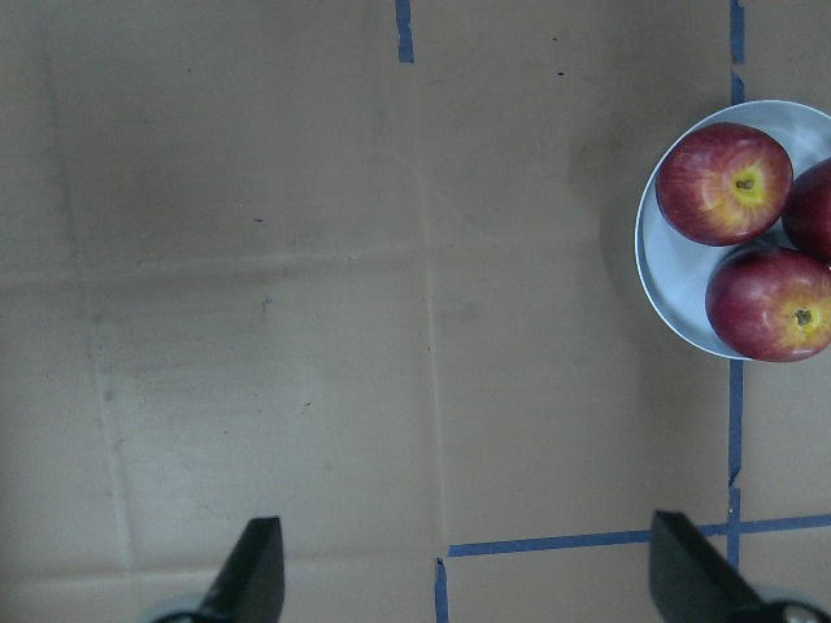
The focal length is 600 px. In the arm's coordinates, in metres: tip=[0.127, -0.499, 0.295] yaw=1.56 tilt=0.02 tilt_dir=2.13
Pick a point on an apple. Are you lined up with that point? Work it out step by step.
Apple: pixel (725, 181)
Going straight down, the gripper lands at: (430, 355)
Offset right in the image ≈ 0.183 m
Offset up in the image ≈ 0.118 m
Image right, in the arm's axes = (cos(yaw), sin(yaw)) = (cos(1.56), sin(1.56)) = (0.011, 1.000)
Image up, in the arm's axes = (-sin(yaw), cos(yaw)) = (-1.000, 0.011)
Move = offset right × image right + offset up × image up = 0.183 × (0.011, 1.000) + 0.118 × (-1.000, 0.011) = (-0.116, 0.184) m
Goal = tip + move = (0.127, -0.499) + (-0.116, 0.184) = (0.011, -0.315) m
Length of the move = √((-0.116)² + 0.184²) = 0.218 m
Lined up (within 0.02 m)? 0.218 ≥ 0.02, so no
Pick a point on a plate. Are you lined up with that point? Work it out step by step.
Plate: pixel (677, 265)
Going straight down, the gripper lands at: (430, 355)
Offset right in the image ≈ 0.183 m
Offset up in the image ≈ 0.065 m
Image right, in the arm's axes = (cos(yaw), sin(yaw)) = (cos(1.56), sin(1.56)) = (0.011, 1.000)
Image up, in the arm's axes = (-sin(yaw), cos(yaw)) = (-1.000, 0.011)
Move = offset right × image right + offset up × image up = 0.183 × (0.011, 1.000) + 0.065 × (-1.000, 0.011) = (-0.063, 0.184) m
Goal = tip + move = (0.127, -0.499) + (-0.063, 0.184) = (0.064, -0.315) m
Length of the move = √((-0.063)² + 0.184²) = 0.194 m
Lined up (within 0.02 m)? 0.194 ≥ 0.02, so no
